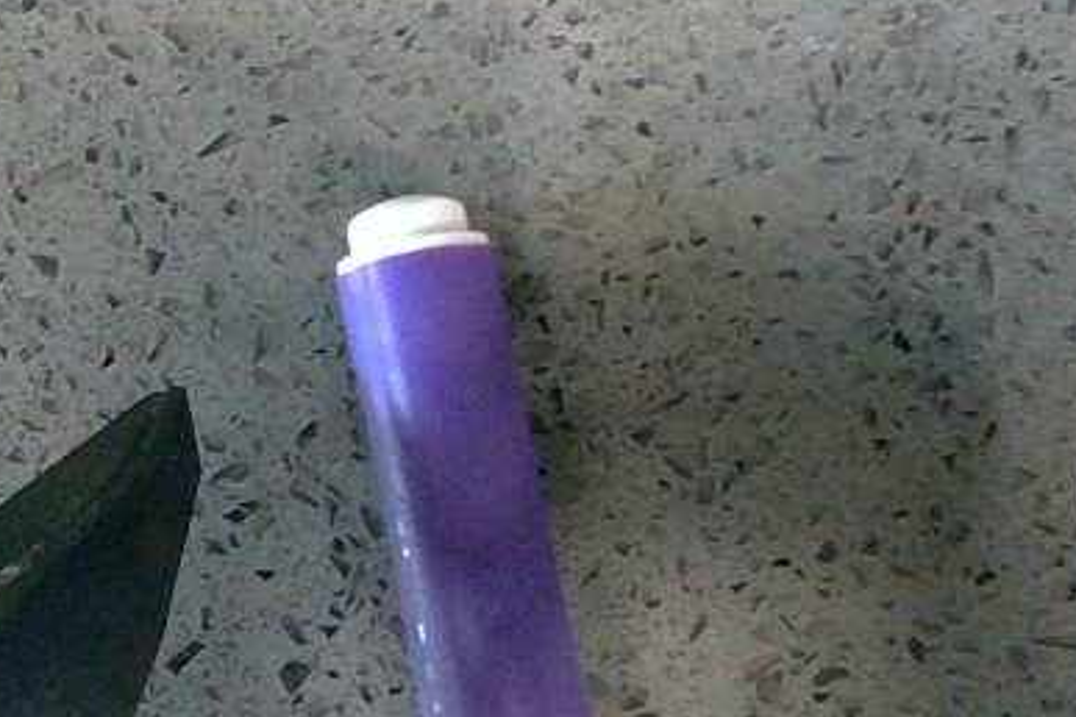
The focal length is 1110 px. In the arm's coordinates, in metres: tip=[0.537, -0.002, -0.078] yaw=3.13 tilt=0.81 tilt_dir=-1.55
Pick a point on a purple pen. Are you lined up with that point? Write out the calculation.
Purple pen: at (418, 279)
Spot straight below the gripper: (621, 448)
Offset right in the picture ≈ -0.019 m
Offset up in the picture ≈ 0.014 m
Picture right, in the arm's axes = (cos(yaw), sin(yaw)) = (cos(3.13), sin(3.13)) = (-1.000, 0.012)
Picture up, in the arm's axes = (-sin(yaw), cos(yaw)) = (-0.012, -1.000)
Move = offset right * picture right + offset up * picture up = -0.019 * (-1.000, 0.012) + 0.014 * (-0.012, -1.000) = (0.019, -0.014) m
Goal = tip + move = (0.537, -0.002) + (0.019, -0.014) = (0.556, -0.016) m
Length of the move = sqrt(0.019^2 + (-0.014)^2) = 0.024 m
Lined up (within 0.02 m)? 0.024 >= 0.02, so no
